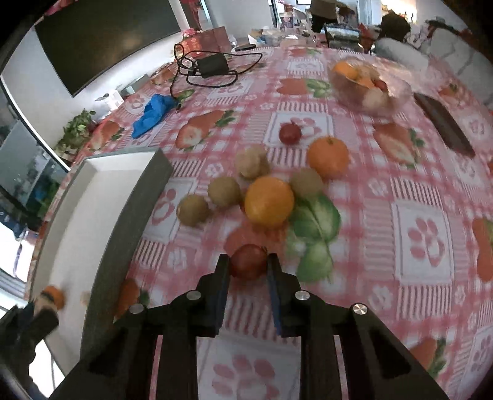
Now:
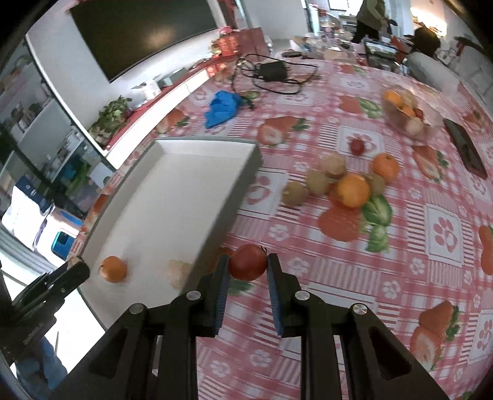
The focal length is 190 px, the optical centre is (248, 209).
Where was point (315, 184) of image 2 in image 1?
[218, 193]
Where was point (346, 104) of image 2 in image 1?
[287, 87]
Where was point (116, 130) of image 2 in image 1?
[82, 146]
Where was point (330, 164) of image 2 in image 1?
[243, 163]
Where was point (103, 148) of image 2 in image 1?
[69, 165]
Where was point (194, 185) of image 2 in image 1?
[111, 206]
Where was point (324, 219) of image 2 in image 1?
[234, 240]
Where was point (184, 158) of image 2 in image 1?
[109, 175]
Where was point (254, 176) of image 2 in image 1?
[163, 189]
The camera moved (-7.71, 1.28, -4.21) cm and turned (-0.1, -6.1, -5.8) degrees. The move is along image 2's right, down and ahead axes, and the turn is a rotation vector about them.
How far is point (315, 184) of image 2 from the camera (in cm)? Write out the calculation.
In image 1: (218, 193)
Lens distortion: small
Corrected for the turn = (218, 193) rotated by (0.1, 6.1, 5.8) degrees = (240, 191)
Shift in x = 240 - 315 = -75 px
Pixels from centre = 240 - 248 = -8 px
Depth = (focal length · move right - pixels from centre · move ahead) / shift = (190 · (-7.71) - (-8) · (-4.21)) / (-75) = (-1464.9 - 33.68) / (-75) = -1498.58 / (-75) = 20.0 cm
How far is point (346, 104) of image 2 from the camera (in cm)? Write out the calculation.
In image 1: (287, 87)
Lens distortion: too large to triangulate
Depth by eye ≈ 28.6 cm
